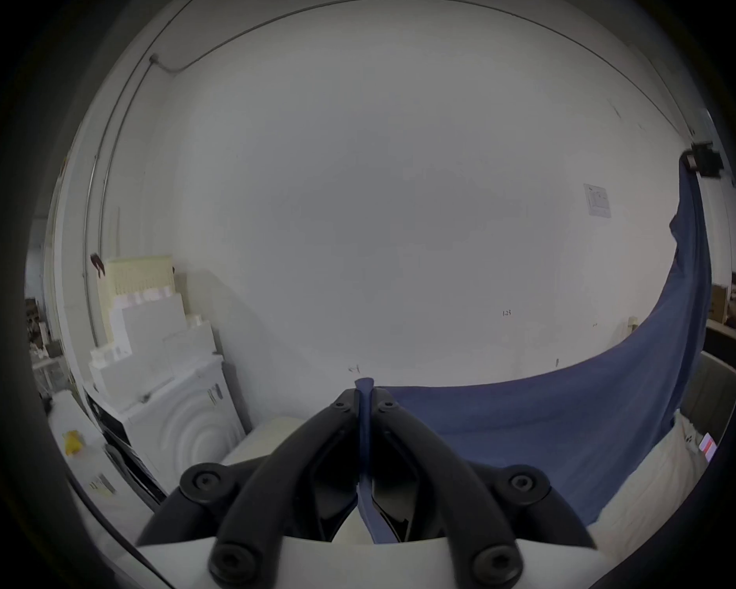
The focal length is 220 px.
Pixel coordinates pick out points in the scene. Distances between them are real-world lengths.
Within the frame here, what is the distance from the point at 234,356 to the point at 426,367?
912 mm

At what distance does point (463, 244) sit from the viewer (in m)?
0.78

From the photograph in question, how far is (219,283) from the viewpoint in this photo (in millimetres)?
910

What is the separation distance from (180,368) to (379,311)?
32.99 inches

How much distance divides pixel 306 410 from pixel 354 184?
1023 millimetres

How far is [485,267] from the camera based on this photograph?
784mm

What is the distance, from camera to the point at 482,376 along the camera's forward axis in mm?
843

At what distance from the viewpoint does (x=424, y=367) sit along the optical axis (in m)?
0.86

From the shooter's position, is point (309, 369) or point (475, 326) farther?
point (309, 369)

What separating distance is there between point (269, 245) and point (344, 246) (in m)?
0.32

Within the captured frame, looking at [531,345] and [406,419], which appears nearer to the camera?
[406,419]

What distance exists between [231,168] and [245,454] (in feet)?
4.12

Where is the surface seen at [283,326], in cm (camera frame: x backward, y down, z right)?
(-90.0, 13.9, -36.1)

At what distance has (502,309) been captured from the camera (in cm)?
79.9

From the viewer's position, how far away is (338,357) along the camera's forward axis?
89.2cm

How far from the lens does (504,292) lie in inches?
31.06

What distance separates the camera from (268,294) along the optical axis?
0.89 m

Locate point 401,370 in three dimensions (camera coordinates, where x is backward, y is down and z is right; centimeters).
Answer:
(-87.3, 31.3, 14.0)

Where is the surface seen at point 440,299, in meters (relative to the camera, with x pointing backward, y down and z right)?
(-0.818, 0.019, 0.277)

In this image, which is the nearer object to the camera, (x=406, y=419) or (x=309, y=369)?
(x=406, y=419)

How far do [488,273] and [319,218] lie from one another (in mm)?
693
